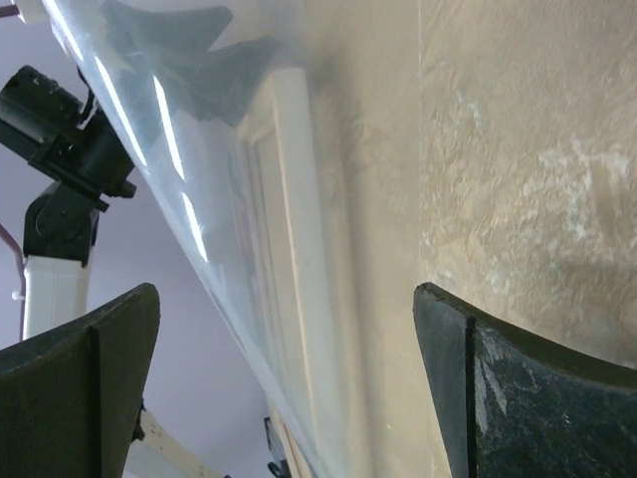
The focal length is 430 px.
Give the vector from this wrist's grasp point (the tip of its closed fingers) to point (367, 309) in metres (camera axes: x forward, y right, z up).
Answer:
(0.137, 0.043, -0.028)

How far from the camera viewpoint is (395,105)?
212 mm

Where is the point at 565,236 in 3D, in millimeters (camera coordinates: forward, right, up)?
(130, 72, 1)

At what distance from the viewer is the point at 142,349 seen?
12.7 cm

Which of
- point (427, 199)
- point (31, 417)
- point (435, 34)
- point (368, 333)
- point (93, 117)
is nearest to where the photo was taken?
point (31, 417)

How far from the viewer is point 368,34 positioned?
0.744 feet

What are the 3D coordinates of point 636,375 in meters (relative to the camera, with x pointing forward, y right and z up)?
(0.072, 0.051, -0.022)

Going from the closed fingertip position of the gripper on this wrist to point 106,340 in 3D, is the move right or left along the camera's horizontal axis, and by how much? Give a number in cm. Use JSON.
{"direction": "left", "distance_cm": 4.0}

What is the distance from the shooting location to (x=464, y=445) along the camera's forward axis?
108 millimetres

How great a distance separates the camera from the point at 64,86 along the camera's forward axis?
77.9cm

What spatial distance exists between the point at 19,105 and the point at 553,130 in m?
0.39

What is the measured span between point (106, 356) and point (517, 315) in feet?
0.43

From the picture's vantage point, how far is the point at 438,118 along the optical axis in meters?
0.18

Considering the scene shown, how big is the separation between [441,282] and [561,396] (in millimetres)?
128

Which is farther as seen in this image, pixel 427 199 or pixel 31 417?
pixel 427 199

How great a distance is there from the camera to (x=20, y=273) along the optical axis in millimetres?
394

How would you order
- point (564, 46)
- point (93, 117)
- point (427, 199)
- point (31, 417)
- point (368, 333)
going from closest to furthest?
point (31, 417)
point (564, 46)
point (427, 199)
point (368, 333)
point (93, 117)

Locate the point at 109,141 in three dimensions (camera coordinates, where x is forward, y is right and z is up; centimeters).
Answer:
(37.7, -18.8, 8.7)

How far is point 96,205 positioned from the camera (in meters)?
0.39

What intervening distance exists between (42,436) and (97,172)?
357mm

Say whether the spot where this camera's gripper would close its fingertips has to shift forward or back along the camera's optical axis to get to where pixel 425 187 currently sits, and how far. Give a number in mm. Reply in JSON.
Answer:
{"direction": "forward", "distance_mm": 50}

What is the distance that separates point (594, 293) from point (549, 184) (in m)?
0.03

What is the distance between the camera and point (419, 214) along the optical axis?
0.679 feet

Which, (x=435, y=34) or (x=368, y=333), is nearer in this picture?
(x=435, y=34)

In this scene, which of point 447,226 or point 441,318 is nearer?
point 441,318

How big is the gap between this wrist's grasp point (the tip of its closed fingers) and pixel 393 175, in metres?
0.10

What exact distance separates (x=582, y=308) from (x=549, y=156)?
0.147 ft
